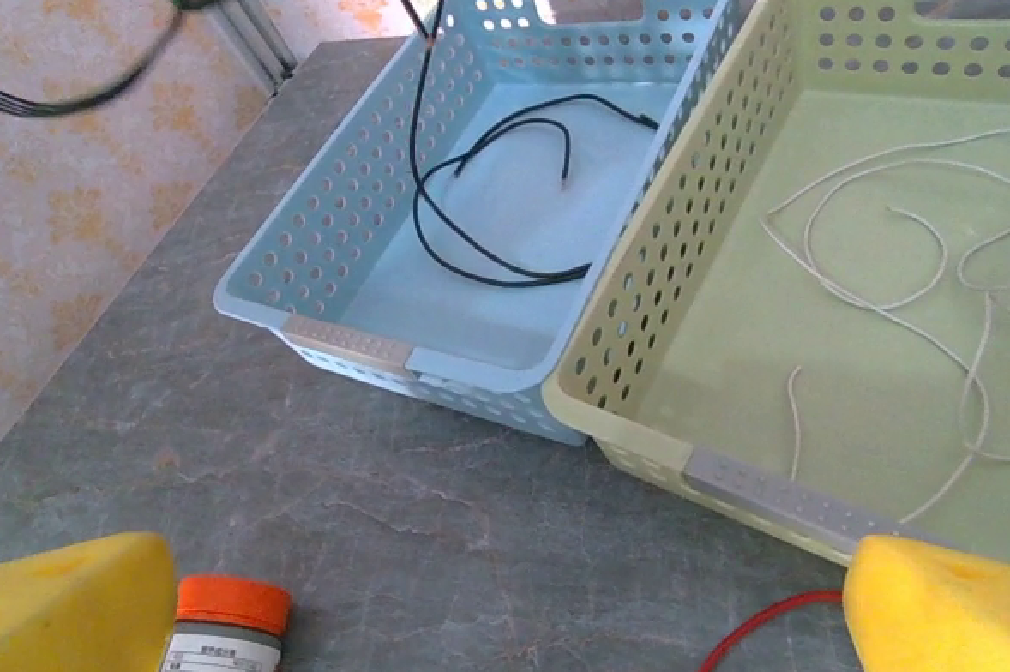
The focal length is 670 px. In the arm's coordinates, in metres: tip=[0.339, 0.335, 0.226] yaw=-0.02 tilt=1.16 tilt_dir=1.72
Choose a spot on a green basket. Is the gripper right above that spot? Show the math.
Green basket: at (642, 336)
Where the gripper would land: below the picture
Gap right in the picture ≈ 0.002 m
Gap up in the picture ≈ 0.156 m
Picture right, in the arm's axes = (cos(yaw), sin(yaw)) = (cos(-0.02), sin(-0.02)) = (1.000, -0.020)
Picture up, in the arm's axes = (-sin(yaw), cos(yaw)) = (0.020, 1.000)
Move = gap right · picture right + gap up · picture up = 0.002 · (1.000, -0.020) + 0.156 · (0.020, 1.000) = (0.005, 0.156) m
Target = tip + move = (0.339, 0.335) + (0.005, 0.156) = (0.344, 0.491) m
Distance to move = √(0.005² + 0.156²) = 0.156 m
Lined up (within 0.02 m)? 0.156 ≥ 0.02, so no
